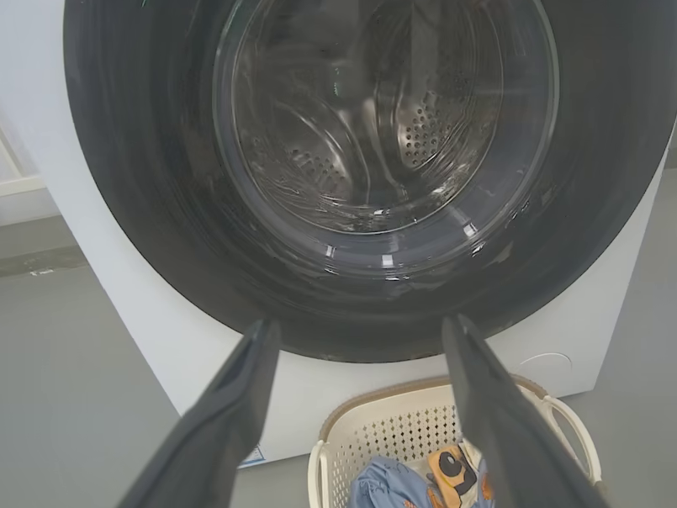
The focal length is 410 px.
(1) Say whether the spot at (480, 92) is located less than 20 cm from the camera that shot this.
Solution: no
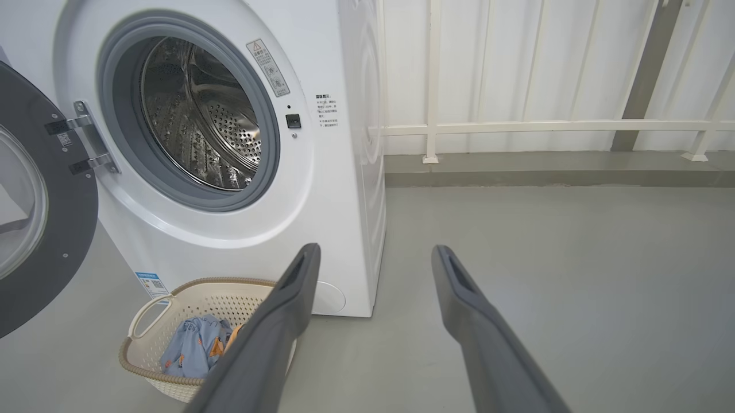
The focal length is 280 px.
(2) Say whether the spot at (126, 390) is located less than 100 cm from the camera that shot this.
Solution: yes
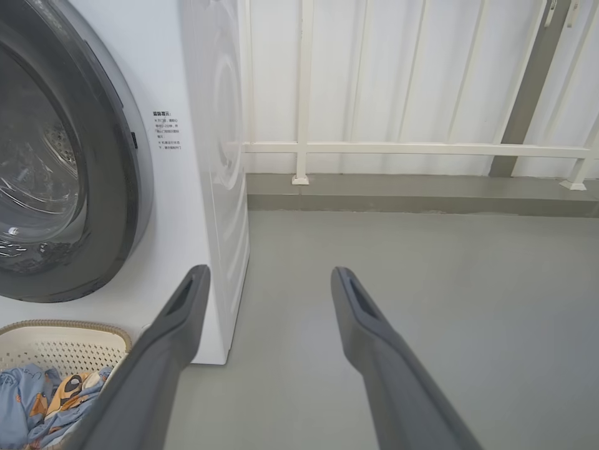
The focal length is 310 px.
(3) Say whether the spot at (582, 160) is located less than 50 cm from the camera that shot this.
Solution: no
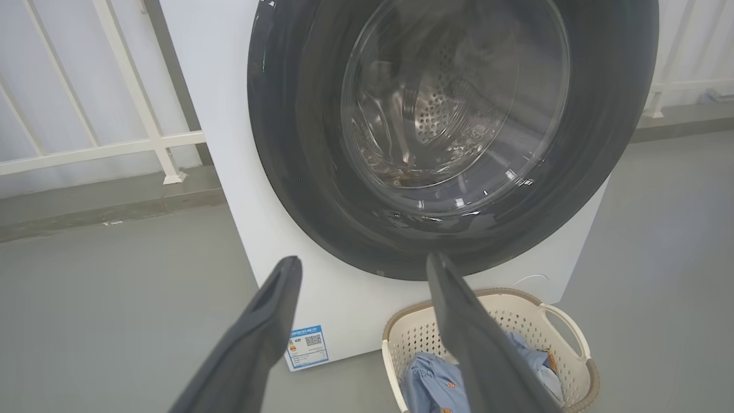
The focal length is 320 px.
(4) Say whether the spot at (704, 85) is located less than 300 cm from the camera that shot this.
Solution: yes
